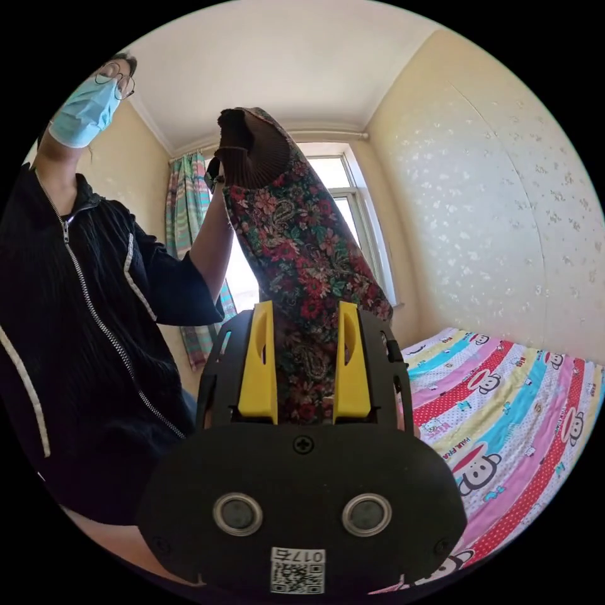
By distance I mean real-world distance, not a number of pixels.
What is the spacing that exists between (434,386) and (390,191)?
172.7 cm

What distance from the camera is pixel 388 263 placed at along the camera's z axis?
1.452 meters

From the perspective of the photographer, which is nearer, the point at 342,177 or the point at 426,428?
the point at 426,428

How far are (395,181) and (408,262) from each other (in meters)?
0.806

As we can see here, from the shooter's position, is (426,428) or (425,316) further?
(425,316)

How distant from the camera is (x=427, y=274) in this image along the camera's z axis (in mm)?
1302

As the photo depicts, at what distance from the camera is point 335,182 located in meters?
1.583

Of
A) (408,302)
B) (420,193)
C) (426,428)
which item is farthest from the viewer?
(408,302)

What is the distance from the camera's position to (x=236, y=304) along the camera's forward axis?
1.500m

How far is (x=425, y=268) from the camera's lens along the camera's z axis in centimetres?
130.8

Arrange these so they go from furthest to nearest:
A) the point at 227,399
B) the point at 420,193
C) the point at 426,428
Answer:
the point at 420,193 → the point at 426,428 → the point at 227,399

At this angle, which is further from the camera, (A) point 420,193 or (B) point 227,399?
(A) point 420,193

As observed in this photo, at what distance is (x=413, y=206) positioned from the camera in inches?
48.04

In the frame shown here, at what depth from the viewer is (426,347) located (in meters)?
1.017

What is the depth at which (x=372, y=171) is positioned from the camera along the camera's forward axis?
4.549 ft

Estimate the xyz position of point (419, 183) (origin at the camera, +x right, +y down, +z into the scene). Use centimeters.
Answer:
(96.4, -103.0, 104.3)

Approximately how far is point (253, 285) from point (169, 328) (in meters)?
0.775

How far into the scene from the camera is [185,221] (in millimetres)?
1089

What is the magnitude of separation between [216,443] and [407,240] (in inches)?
73.03

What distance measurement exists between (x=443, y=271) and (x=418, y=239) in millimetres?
372

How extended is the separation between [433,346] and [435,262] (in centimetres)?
69.5

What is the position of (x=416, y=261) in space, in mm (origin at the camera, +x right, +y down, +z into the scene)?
(1048, -430, 1397)

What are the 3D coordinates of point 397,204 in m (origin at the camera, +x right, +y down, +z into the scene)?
(0.921, -1.006, 1.398)
